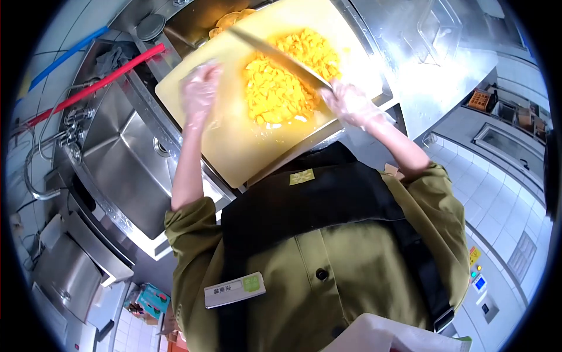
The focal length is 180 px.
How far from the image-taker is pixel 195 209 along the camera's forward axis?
0.28 meters

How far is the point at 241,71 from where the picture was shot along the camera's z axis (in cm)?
31.9

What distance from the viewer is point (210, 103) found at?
264 mm

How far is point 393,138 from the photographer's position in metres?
0.28

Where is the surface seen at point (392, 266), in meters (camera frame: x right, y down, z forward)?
(0.114, 0.093, 0.147)

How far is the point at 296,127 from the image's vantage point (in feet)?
1.31

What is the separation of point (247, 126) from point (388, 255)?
13.78 inches

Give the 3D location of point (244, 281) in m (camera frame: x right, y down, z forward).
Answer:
(-0.041, 0.109, 0.164)

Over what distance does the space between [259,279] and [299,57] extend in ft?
1.29

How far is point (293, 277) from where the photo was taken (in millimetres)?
170

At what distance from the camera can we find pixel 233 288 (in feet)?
0.52

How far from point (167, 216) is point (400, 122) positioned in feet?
2.08

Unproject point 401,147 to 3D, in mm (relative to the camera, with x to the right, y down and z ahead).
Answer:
(219, -55, 280)

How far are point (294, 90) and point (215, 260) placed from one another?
330 millimetres

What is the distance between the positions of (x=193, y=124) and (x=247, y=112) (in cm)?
13.7

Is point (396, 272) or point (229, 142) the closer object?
point (396, 272)

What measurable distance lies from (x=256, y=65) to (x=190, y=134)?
0.19 meters

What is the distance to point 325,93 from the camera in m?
0.30

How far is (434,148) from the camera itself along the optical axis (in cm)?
132.8
